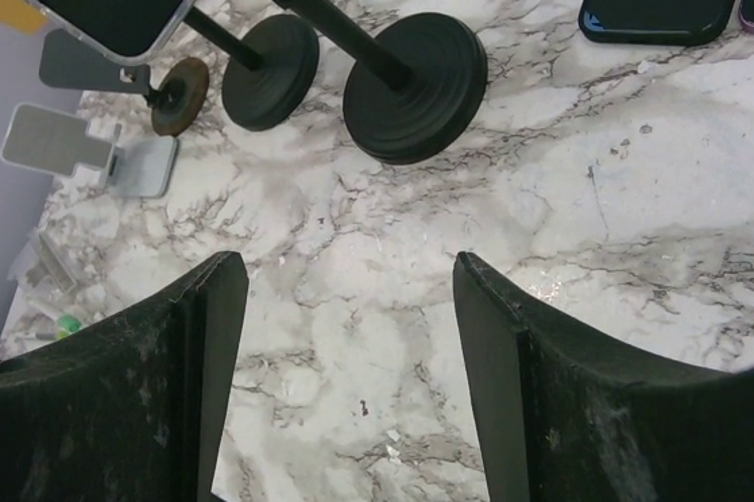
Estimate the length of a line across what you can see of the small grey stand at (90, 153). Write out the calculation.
Actual span: about 15.6 cm
Edge pixels: (7, 135), (170, 172)
Apparent span = sqrt((170 - 7)^2 + (172 - 135)^2) = 167 px
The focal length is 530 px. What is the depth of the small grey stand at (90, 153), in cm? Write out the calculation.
Distance from the camera = focal length * actual span / apparent span = 530 * 15.6 / 167 = 49.5 cm
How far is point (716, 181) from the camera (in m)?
0.252
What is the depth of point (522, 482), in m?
0.082
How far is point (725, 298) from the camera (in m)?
0.237
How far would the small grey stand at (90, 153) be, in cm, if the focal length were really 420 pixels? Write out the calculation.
Distance from the camera = focal length * actual span / apparent span = 420 * 15.6 / 167 = 39.2 cm
